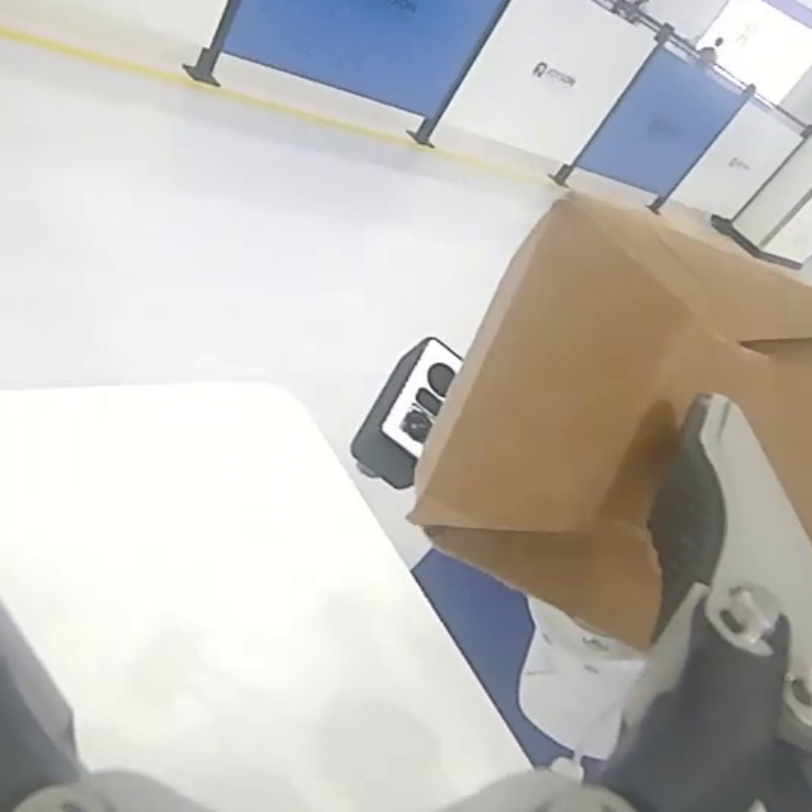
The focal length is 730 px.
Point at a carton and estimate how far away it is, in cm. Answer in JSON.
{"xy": [607, 372], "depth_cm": 14.2}
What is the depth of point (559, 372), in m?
0.146
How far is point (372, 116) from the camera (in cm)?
387.0
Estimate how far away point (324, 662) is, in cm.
55.2
